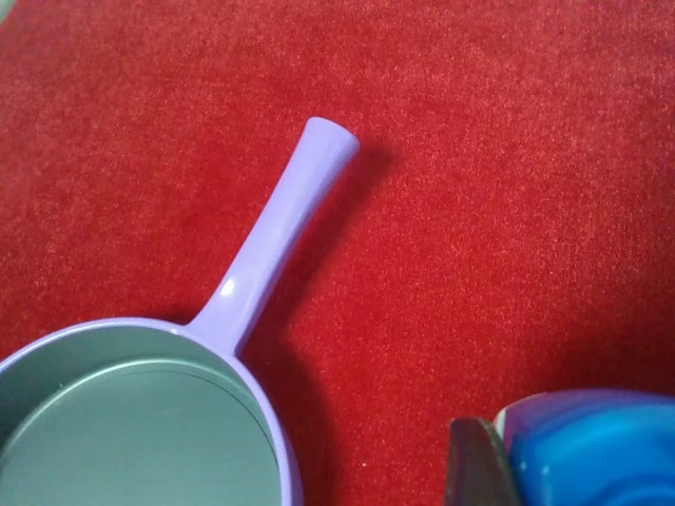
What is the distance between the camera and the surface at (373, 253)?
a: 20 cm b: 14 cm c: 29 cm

c

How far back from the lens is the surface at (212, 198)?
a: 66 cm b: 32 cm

b

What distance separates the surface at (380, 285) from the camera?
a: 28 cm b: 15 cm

a

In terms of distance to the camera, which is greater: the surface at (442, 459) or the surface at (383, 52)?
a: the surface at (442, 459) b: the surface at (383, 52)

b

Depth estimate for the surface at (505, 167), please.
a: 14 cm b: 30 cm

b

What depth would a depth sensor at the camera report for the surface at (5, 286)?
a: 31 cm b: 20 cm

a

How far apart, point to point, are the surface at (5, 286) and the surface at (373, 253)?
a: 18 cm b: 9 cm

a

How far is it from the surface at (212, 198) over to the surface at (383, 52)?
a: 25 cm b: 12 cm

b

